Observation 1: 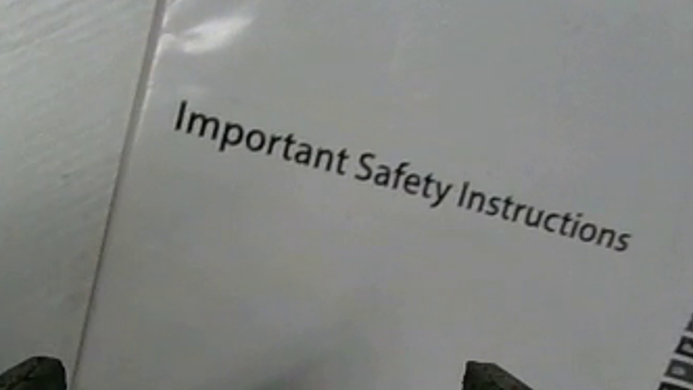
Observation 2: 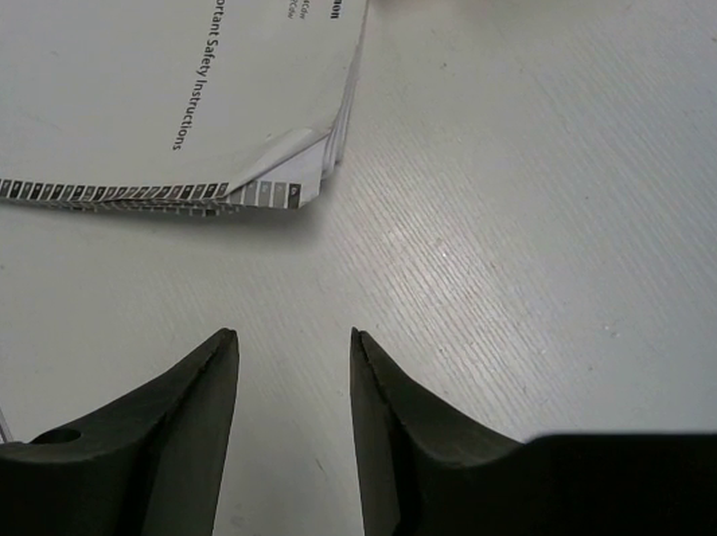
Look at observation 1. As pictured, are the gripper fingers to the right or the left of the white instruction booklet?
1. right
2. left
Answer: 2
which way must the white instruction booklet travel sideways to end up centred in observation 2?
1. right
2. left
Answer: 1
